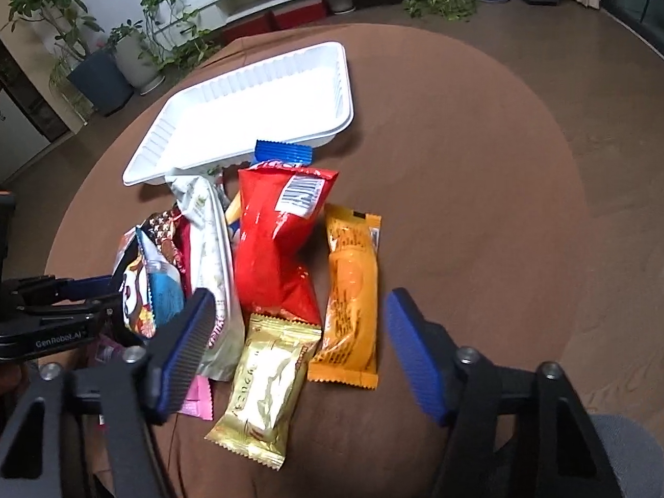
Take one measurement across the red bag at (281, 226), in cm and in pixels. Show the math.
Physical size ~ 9.3 cm
Edges: (271, 310), (289, 165)
Apparent size = sqrt((289 - 271)**2 + (310 - 165)**2) = 146 px
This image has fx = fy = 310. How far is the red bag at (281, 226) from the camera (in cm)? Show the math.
Distance from the camera = focal length * physical size / apparent size = 310 * 9.3 / 146 = 19.7 cm
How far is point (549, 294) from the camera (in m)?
0.130
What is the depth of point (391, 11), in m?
1.526
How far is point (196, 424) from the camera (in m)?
0.158
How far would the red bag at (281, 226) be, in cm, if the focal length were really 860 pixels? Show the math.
Distance from the camera = focal length * physical size / apparent size = 860 * 9.3 / 146 = 54.8 cm
